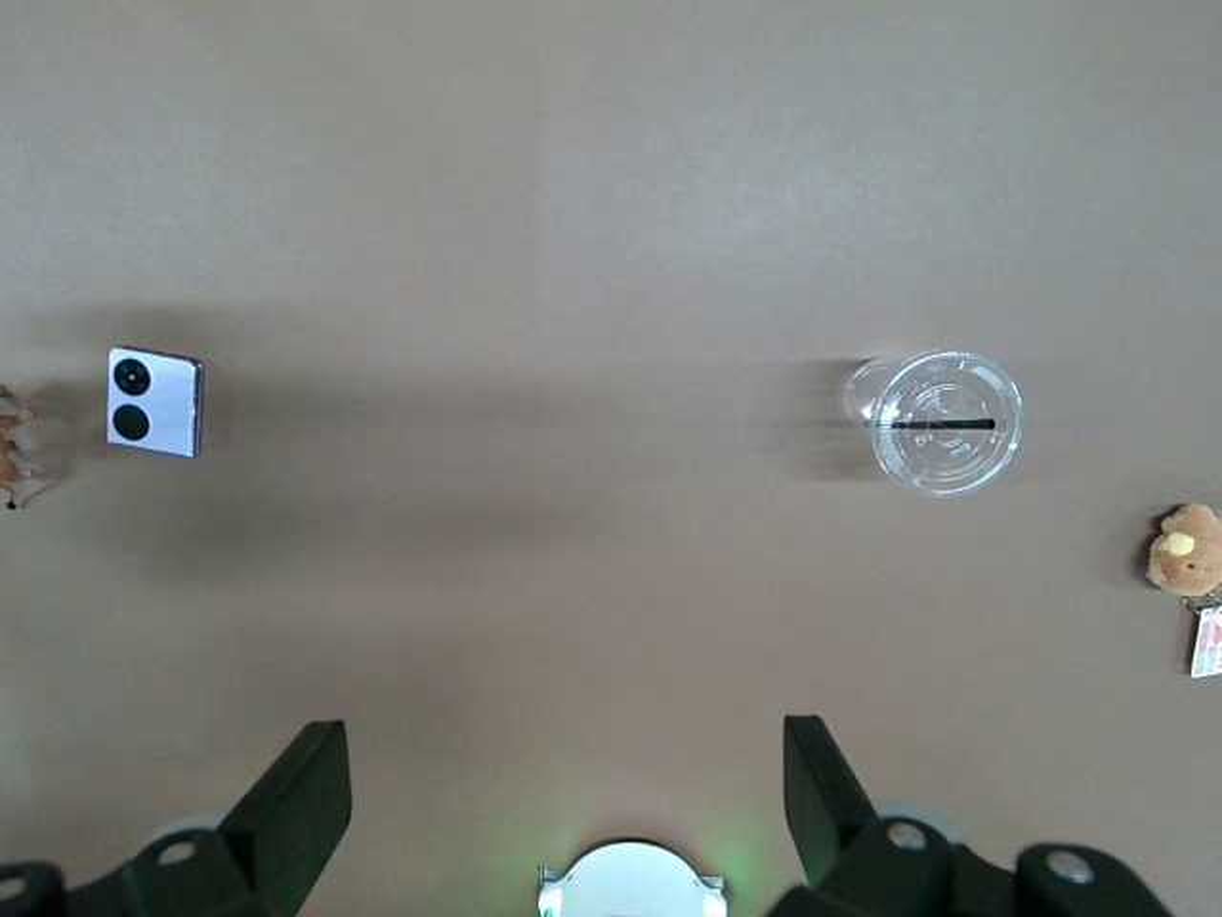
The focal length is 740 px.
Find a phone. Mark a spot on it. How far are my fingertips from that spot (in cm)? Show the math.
Where the fingertips would meet: at (566, 730), depth ≈ 16.4 cm
Phone: at (155, 402), depth ≈ 62.4 cm
Ahead = object depth - fingertip depth = 62.4 - 16.4 = 46.0 cm
Right of the fingertips ≈ -38.1 cm
Down from the fingertips ≈ -11.0 cm
Distance = sqrt(ahead^2 + right^2 + down^2) = sqrt(46.0^2 + (-38.1)^2 + (-11.0)^2) = 60.7 cm
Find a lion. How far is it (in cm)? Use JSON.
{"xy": [4, 455], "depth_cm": 63.9}
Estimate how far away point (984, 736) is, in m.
0.691
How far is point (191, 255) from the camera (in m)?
0.613
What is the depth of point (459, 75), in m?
0.574
